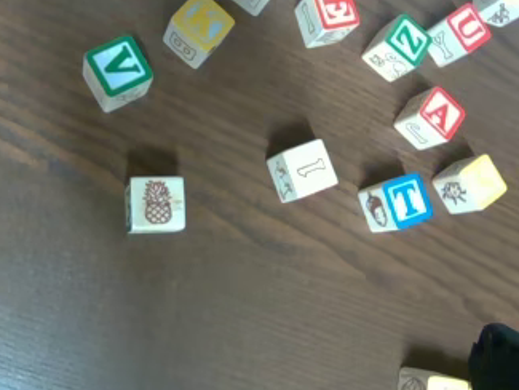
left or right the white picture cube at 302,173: right
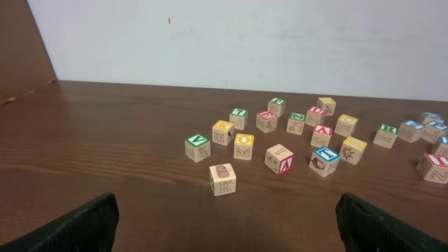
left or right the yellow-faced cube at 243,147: right
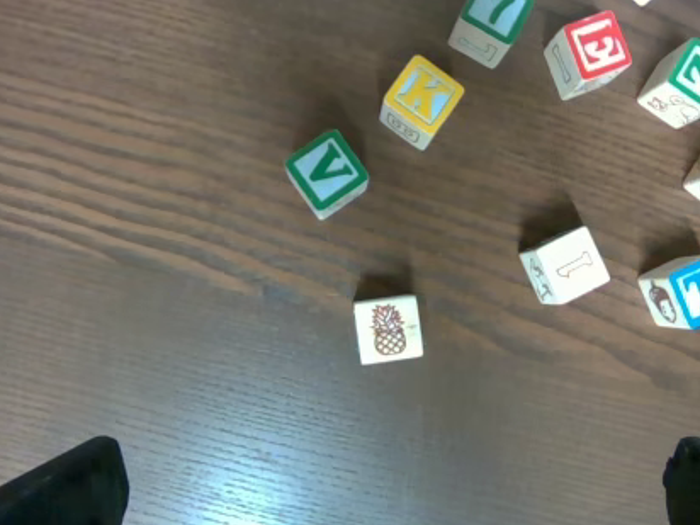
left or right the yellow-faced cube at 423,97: right
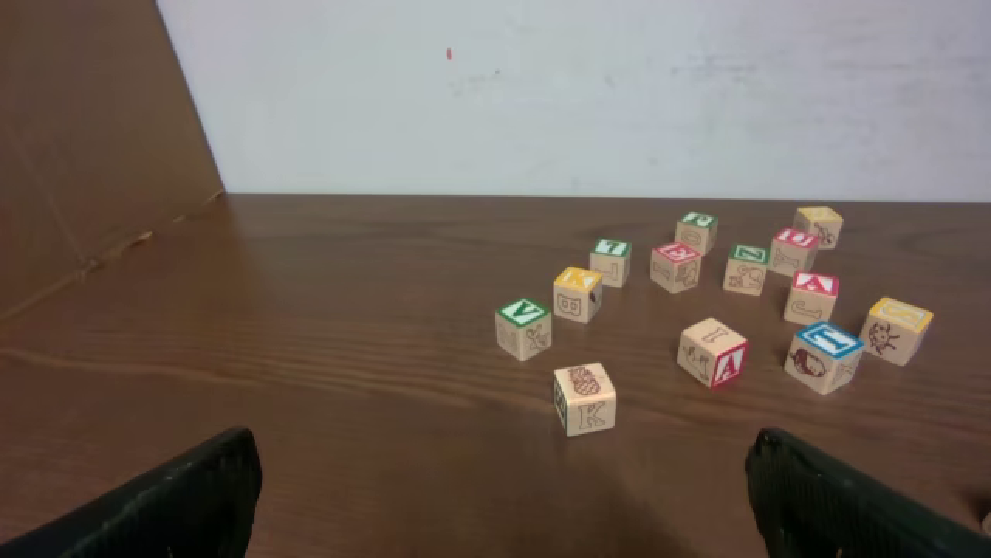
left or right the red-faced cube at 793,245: right
